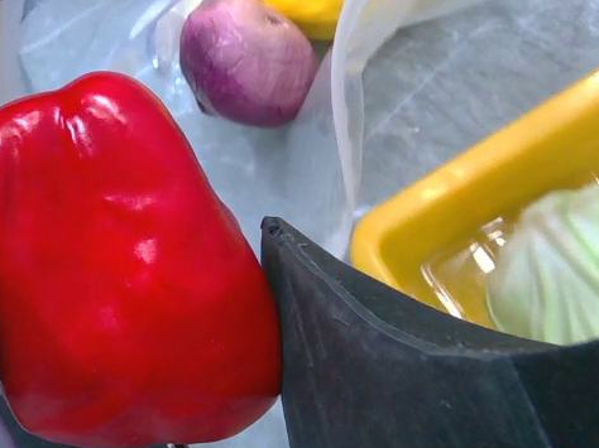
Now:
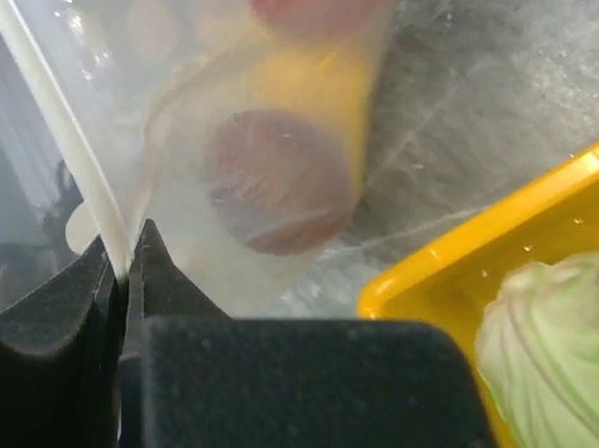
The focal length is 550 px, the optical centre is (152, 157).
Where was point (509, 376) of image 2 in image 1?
[541, 298]
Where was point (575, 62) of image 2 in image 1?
[583, 23]
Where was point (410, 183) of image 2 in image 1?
[403, 147]
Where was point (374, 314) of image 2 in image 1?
[374, 256]
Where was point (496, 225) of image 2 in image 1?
[519, 139]
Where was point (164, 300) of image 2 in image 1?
on the gripper
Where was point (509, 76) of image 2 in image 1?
[515, 37]
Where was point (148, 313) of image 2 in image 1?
on the gripper
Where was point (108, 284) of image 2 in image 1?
on the gripper
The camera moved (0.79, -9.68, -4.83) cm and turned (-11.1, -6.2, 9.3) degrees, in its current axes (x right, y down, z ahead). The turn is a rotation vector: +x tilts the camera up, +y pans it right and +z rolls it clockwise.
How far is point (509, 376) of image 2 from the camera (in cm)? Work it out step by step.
Match in image 1: (541, 298)
Lens distortion: small
Corrected for the turn = (541, 298) rotated by (11.1, 6.2, -9.3) degrees = (639, 123)
Parallax in y = 123 - 376 = -253 px
Pixels from centre = 123 - 157 = -34 px
Depth = (focal length × move down - pixels from centre × move ahead) / parallax = (550 × (-9.68) - (-34) × (-4.83)) / (-253) = (-5324 - 164.22) / (-253) = -5488.22 / (-253) = 21.7 cm
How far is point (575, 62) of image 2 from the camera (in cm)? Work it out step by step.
Match in image 1: (583, 23)
Lens distortion: too large to triangulate
Depth ≈ 26.1 cm
